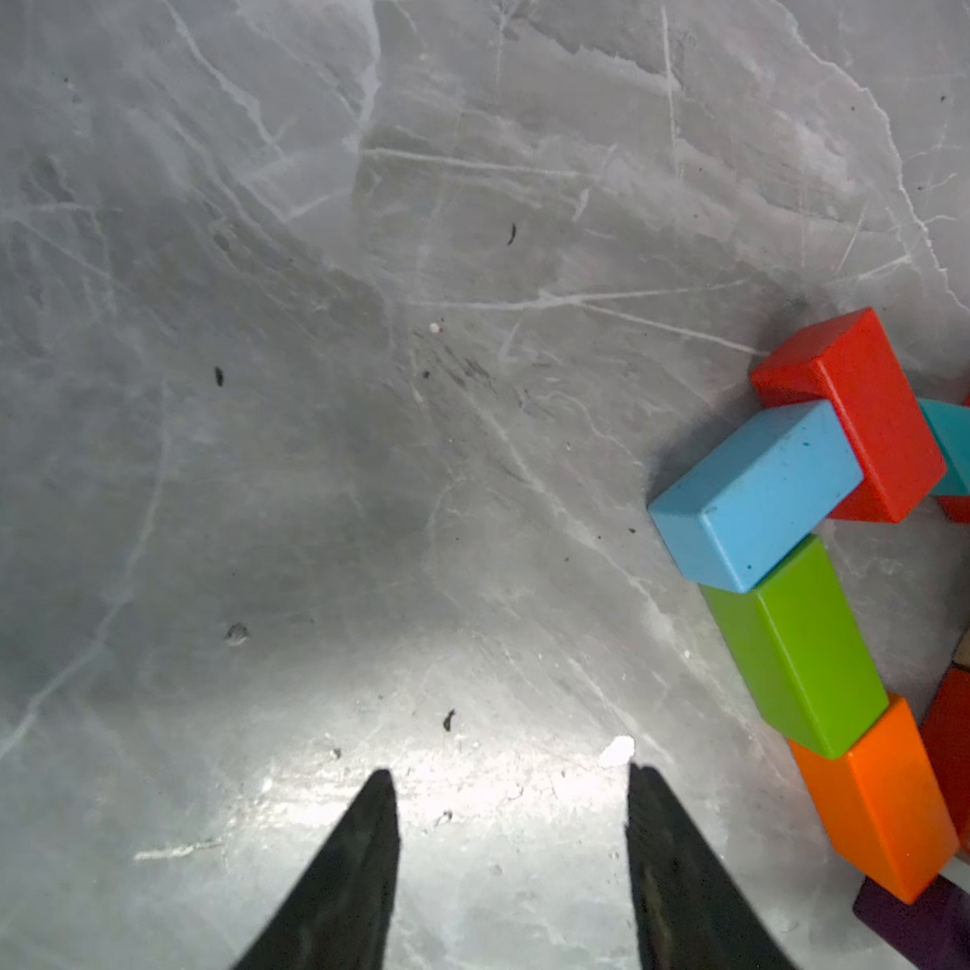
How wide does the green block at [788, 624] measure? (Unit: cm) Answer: I'd estimate 4 cm.
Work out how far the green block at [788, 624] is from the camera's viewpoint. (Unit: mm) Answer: 163 mm.
